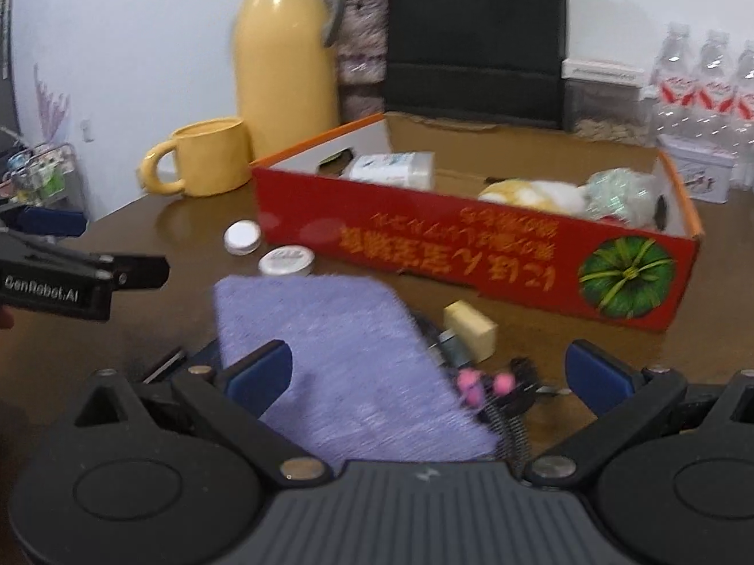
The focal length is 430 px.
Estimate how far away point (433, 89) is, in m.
0.571
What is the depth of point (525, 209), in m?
0.241
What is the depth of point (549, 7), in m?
0.457
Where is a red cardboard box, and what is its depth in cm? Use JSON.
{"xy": [614, 273], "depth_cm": 23.6}
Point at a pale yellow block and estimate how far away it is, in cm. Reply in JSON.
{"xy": [477, 330], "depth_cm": 22.0}
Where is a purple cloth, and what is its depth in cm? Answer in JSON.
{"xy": [366, 395], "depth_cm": 16.8}
